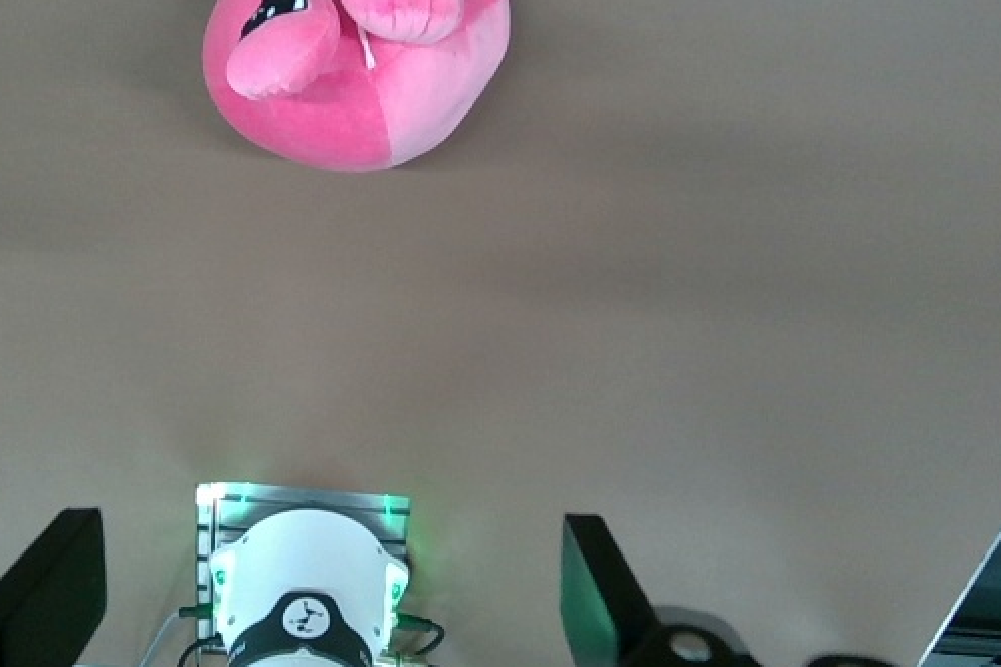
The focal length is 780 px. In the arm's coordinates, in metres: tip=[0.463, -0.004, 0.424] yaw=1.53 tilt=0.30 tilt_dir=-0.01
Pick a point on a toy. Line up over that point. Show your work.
Toy: at (358, 45)
Going straight down, the gripper lands at: (362, 148)
Gap right in the picture ≈ 0.000 m
Gap up in the picture ≈ 0.059 m
Picture right, in the arm's axes = (cos(yaw), sin(yaw)) = (cos(1.53), sin(1.53)) = (0.041, 0.999)
Picture up, in the arm's axes = (-sin(yaw), cos(yaw)) = (-0.999, 0.041)
Move = gap right × picture right + gap up × picture up = 0.000 × (0.041, 0.999) + 0.059 × (-0.999, 0.041) = (-0.059, 0.002) m
Goal = tip + move = (0.463, -0.004) + (-0.059, 0.002) = (0.404, -0.002) m
Length of the move = √((-0.059)² + 0.002²) = 0.059 m
Lined up before moving (within 0.02 m)? 0.059 ≥ 0.02, so no
